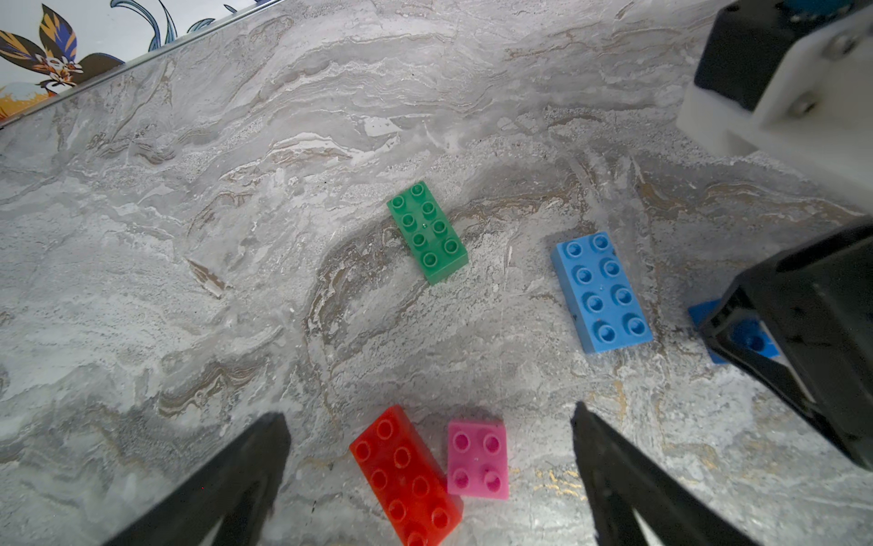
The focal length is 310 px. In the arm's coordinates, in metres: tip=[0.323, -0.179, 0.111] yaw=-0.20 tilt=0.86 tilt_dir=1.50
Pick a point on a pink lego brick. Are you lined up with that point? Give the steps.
Pink lego brick: pixel (477, 440)
Going straight down, the gripper lands at: (455, 410)
Error right in the image: about 0.013 m
Error up in the image: about -0.014 m
Image right, in the arm's axes = (cos(yaw), sin(yaw)) = (cos(-0.20), sin(-0.20)) = (0.980, -0.199)
Image up, in the arm's axes = (-sin(yaw), cos(yaw)) = (0.199, 0.980)
Move = error right * image right + error up * image up = 0.013 * (0.980, -0.199) + (-0.014) * (0.199, 0.980) = (0.010, -0.016) m
New position = tip + move = (0.323, -0.179) + (0.010, -0.016) = (0.333, -0.195) m
Distance to move = sqrt(0.010^2 + (-0.016)^2) = 0.019 m
Lined up (within 0.02 m)? 0.019 < 0.02, so yes
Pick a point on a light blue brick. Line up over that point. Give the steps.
Light blue brick: pixel (598, 292)
Going straight down, the gripper lands at: (455, 410)
Error right in the image: about 0.088 m
Error up in the image: about 0.060 m
Image right, in the arm's axes = (cos(yaw), sin(yaw)) = (cos(-0.20), sin(-0.20)) = (0.980, -0.199)
Image up, in the arm's axes = (-sin(yaw), cos(yaw)) = (0.199, 0.980)
Move = error right * image right + error up * image up = 0.088 * (0.980, -0.199) + 0.060 * (0.199, 0.980) = (0.098, 0.041) m
New position = tip + move = (0.323, -0.179) + (0.098, 0.041) = (0.421, -0.138) m
Distance to move = sqrt(0.098^2 + 0.041^2) = 0.106 m
Already lined up (within 0.02 m)? 0.106 >= 0.02, so no
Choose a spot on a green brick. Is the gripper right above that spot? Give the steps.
Green brick: pixel (438, 249)
Going straight down, the gripper lands at: (455, 410)
Error right in the image: about -0.007 m
Error up in the image: about 0.094 m
Image right, in the arm's axes = (cos(yaw), sin(yaw)) = (cos(-0.20), sin(-0.20)) = (0.980, -0.199)
Image up, in the arm's axes = (-sin(yaw), cos(yaw)) = (0.199, 0.980)
Move = error right * image right + error up * image up = -0.007 * (0.980, -0.199) + 0.094 * (0.199, 0.980) = (0.012, 0.094) m
New position = tip + move = (0.323, -0.179) + (0.012, 0.094) = (0.335, -0.085) m
Distance to move = sqrt(0.012^2 + 0.094^2) = 0.095 m
Lined up (within 0.02 m)? 0.095 >= 0.02, so no
